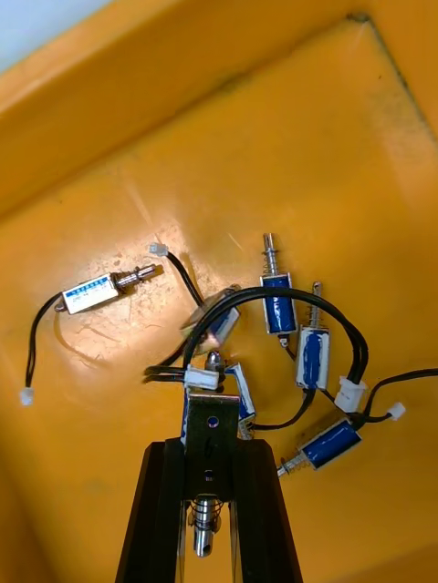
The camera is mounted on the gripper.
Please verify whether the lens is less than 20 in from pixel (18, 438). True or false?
True
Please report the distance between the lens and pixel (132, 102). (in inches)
6.8 in
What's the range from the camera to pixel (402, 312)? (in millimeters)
184 mm
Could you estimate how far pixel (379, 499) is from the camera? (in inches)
7.4 in
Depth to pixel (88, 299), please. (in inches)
7.5 in
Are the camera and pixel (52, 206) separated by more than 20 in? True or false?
False
